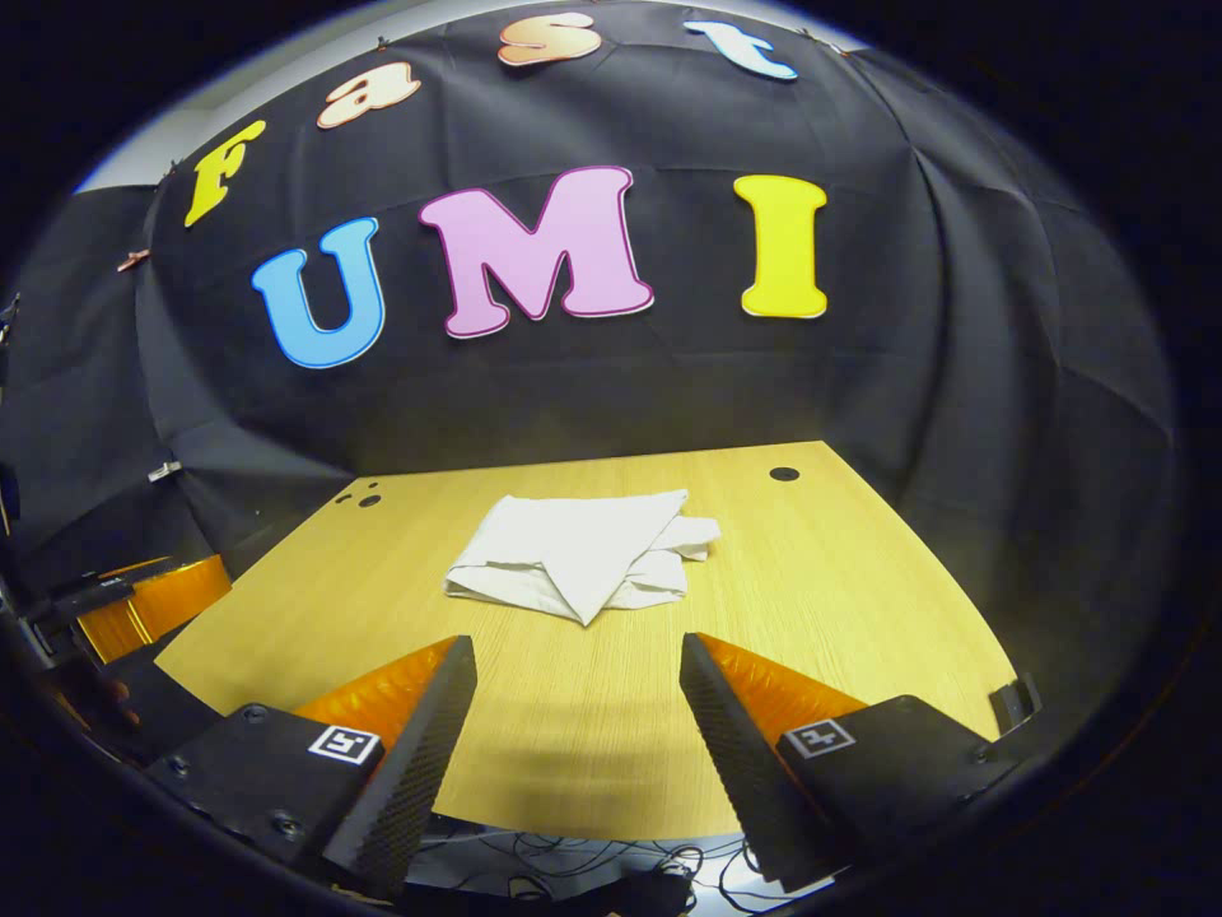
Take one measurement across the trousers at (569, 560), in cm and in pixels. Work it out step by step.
Real size ≈ 34.1 cm
Edges: (452, 565), (707, 555)
Size in pixels = √((707 − 452)² + (565 − 555)²) = 255 px
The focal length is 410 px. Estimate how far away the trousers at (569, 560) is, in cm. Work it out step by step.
Distance = focal length × real size ÷ size in pixels = 410 × 34.1 ÷ 255 = 54.8 cm
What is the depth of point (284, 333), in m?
0.665
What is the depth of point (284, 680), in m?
0.359
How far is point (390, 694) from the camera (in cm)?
9.6
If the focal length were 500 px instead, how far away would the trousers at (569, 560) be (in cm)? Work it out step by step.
Distance = focal length × real size ÷ size in pixels = 500 × 34.1 ÷ 255 = 66.9 cm
